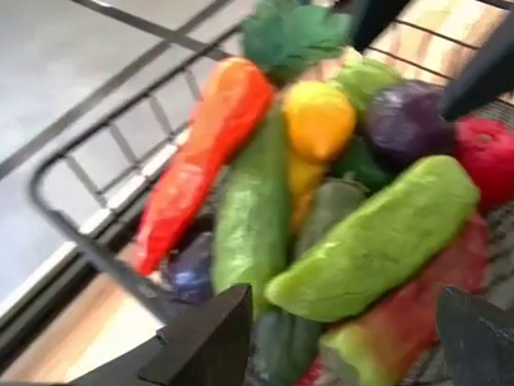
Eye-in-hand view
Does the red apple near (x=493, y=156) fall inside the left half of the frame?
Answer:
no
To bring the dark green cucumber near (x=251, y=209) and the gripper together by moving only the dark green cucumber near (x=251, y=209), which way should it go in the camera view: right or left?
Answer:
right
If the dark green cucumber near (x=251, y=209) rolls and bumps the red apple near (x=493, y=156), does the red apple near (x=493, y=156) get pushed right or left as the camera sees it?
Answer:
right
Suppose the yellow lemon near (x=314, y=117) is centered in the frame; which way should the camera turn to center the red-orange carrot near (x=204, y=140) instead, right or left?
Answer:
left
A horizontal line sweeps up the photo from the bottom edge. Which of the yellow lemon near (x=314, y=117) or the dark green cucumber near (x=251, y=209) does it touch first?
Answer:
the dark green cucumber
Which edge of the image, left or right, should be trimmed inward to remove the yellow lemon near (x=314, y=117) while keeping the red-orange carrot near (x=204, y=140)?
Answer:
right
